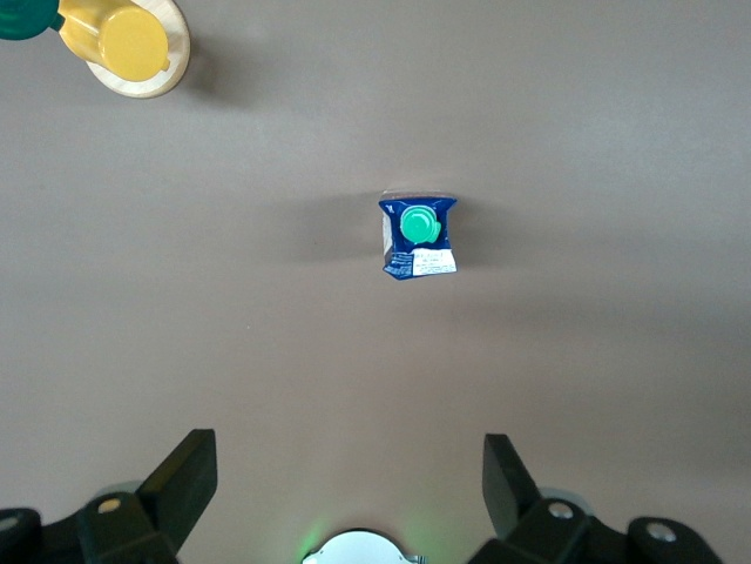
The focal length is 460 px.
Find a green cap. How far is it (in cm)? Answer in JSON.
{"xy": [420, 228], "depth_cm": 40.1}
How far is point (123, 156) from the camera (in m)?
0.59
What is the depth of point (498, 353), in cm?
64.0
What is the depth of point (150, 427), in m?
0.69
